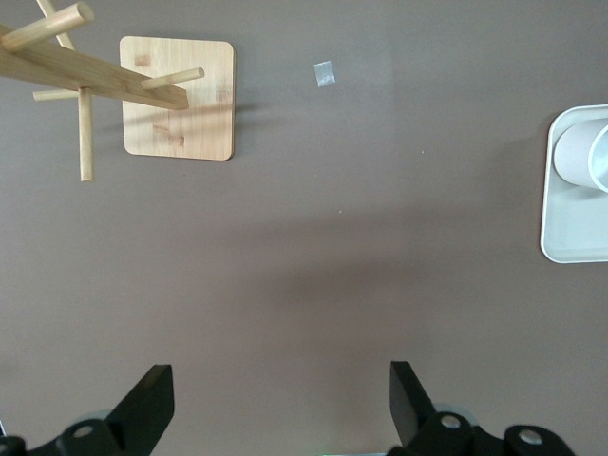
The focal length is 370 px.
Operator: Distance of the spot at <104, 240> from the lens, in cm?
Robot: 58.1
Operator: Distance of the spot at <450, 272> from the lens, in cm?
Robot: 55.7
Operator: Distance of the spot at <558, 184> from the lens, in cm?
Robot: 51.6
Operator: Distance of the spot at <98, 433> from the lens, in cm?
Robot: 10.2
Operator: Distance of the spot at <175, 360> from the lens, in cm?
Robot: 62.4
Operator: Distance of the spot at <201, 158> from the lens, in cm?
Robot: 53.1
